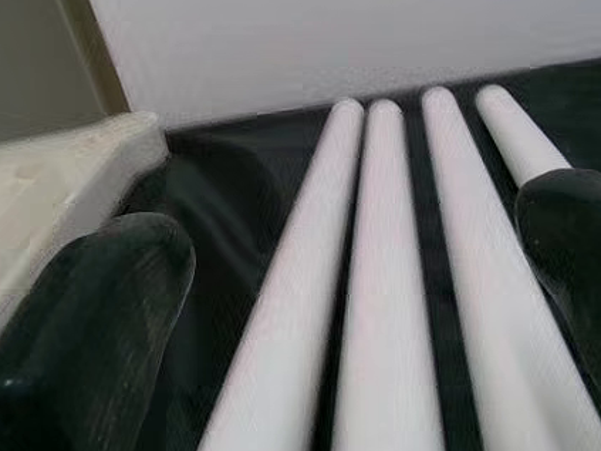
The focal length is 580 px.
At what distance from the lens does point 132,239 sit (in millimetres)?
82

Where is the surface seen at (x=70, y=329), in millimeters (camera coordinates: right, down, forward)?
(-26, 12, 66)

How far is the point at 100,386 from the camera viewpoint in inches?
2.75

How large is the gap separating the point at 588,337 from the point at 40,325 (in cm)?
7.0

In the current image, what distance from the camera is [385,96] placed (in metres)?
0.47

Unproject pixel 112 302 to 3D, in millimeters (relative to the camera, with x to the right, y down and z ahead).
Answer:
(-24, 10, 74)

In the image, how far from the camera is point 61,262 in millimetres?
75

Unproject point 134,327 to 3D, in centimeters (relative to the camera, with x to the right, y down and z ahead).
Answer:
(-2.2, 1.3, 7.8)

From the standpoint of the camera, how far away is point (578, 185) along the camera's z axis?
0.09 m

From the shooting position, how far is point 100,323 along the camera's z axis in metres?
0.07

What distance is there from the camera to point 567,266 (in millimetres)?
85

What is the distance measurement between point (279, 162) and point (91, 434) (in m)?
0.37

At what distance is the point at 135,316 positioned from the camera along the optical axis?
0.258 feet

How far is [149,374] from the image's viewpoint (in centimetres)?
8.3
